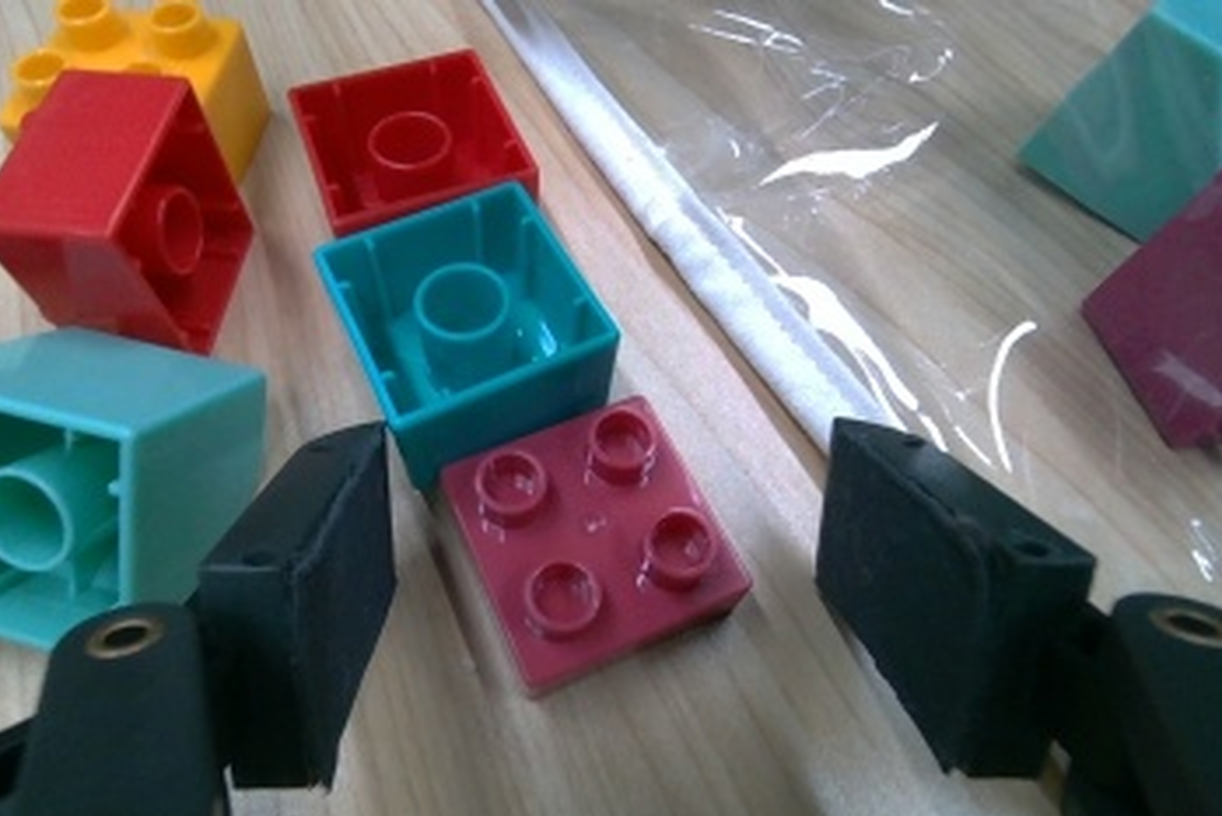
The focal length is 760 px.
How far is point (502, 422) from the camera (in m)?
0.102
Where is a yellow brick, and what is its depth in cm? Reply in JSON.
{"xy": [173, 43], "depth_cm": 12.8}
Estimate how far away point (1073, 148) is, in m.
0.136
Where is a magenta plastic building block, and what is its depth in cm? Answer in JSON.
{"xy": [600, 548], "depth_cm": 9.7}
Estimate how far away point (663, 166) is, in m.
0.140
